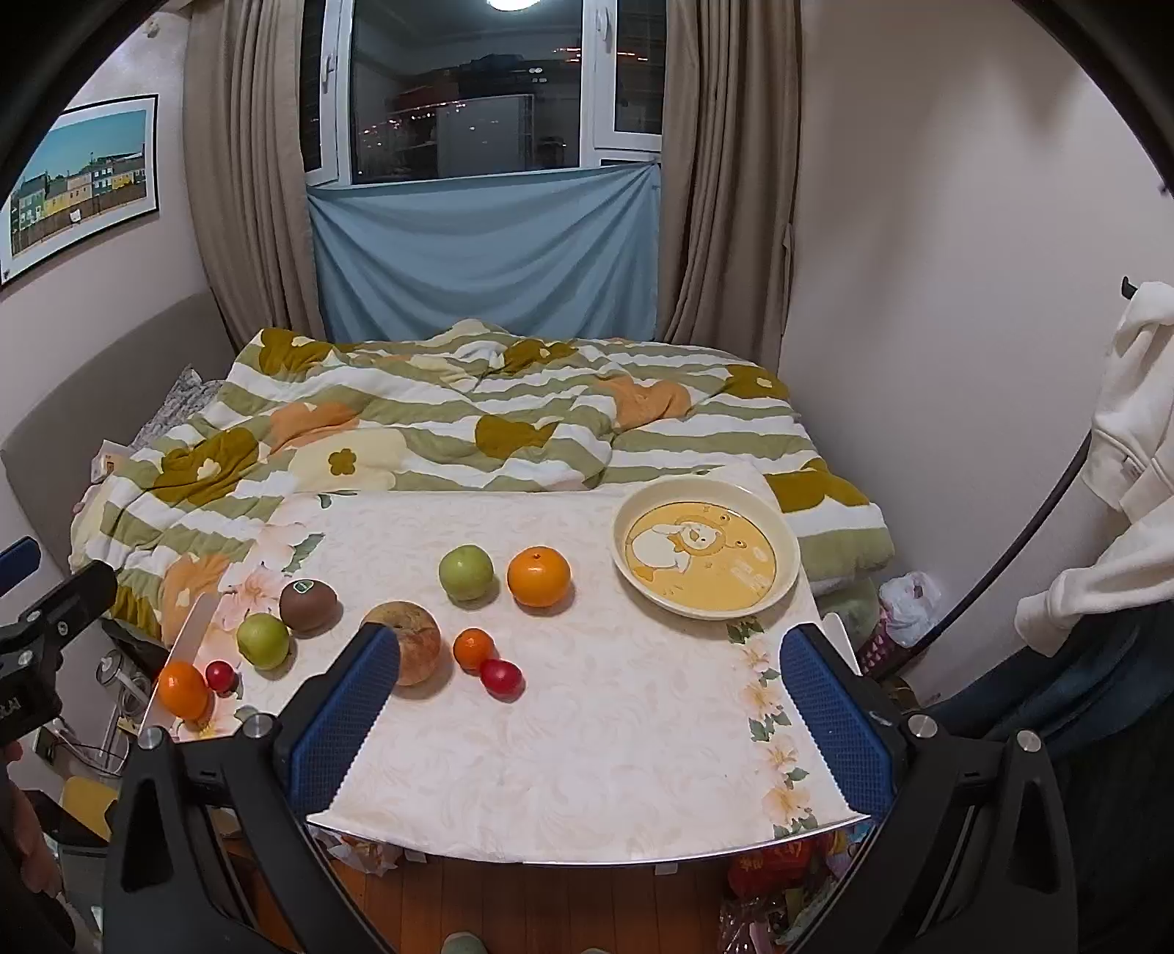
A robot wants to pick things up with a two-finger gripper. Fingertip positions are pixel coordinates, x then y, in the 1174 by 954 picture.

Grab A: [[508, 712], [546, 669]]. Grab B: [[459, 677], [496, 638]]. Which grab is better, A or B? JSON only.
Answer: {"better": "B", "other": "slips"}

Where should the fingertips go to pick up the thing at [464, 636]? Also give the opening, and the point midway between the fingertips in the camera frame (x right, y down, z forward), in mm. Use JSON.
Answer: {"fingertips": [[486, 629], [494, 711]], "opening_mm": 83, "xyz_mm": [-83, 141, 356]}

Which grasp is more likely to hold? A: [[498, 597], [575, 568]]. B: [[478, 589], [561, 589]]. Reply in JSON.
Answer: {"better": "A", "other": "finger_hits_object"}

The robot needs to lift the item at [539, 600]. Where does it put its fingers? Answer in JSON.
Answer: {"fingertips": [[497, 589], [581, 581]]}

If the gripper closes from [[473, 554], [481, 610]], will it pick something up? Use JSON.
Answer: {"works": true}

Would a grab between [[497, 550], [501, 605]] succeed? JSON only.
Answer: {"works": false, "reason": "slips"}

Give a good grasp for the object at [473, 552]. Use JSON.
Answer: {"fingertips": [[434, 585], [501, 572]]}

